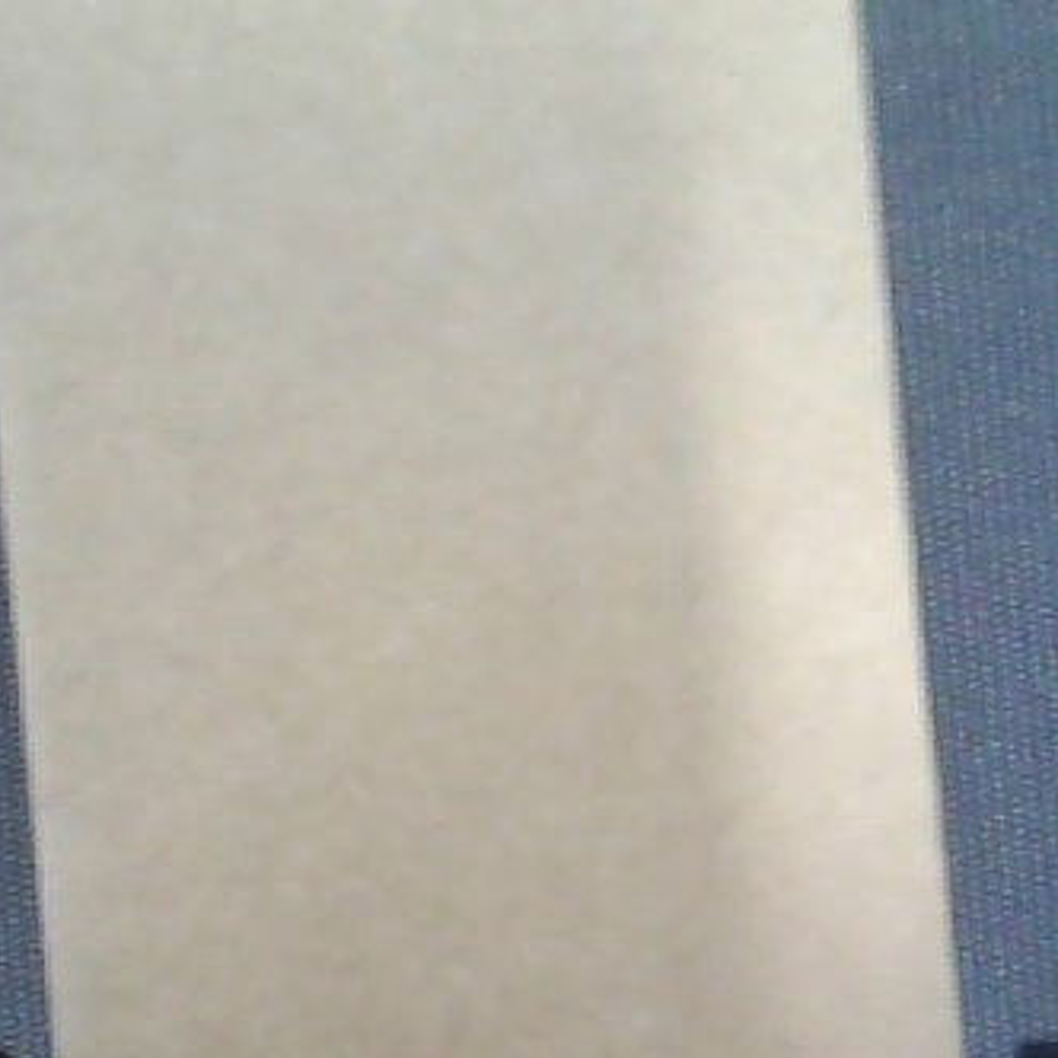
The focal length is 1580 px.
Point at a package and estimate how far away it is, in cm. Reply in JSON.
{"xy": [466, 638], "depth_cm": 9.8}
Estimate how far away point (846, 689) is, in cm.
9.9
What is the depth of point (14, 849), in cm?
24.1
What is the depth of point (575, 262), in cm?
10.0
